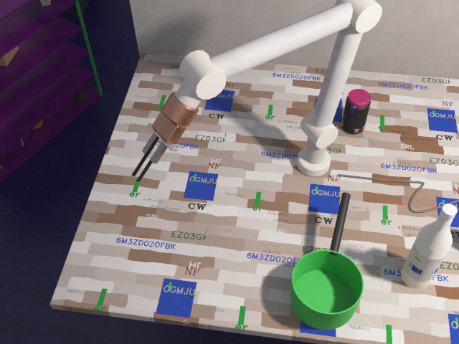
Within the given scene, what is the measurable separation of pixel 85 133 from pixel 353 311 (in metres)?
1.877

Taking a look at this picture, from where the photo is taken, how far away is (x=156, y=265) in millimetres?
1486

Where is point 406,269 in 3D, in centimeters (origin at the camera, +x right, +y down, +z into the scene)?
(44.3, 24.5, 141.6)

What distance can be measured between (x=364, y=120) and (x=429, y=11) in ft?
1.274

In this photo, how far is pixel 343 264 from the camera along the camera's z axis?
1.415 meters

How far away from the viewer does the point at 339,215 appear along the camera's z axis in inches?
56.79

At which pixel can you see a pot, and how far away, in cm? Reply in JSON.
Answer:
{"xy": [327, 282], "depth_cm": 144.4}

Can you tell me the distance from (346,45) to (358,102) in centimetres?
35.5

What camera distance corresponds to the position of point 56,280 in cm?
233.1

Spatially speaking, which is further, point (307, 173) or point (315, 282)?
point (307, 173)

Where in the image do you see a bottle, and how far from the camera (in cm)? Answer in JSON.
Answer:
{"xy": [429, 250], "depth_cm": 129.4}

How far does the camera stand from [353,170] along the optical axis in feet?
5.489

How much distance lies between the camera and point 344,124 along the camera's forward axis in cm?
174.7

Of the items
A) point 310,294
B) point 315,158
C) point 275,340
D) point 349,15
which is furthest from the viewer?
point 275,340

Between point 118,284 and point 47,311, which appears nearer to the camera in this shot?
point 118,284

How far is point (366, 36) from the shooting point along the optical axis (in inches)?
72.09

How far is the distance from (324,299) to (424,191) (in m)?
0.466

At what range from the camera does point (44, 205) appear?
8.425 feet

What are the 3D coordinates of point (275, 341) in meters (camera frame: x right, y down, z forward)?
(0.177, 0.648, 2.156)
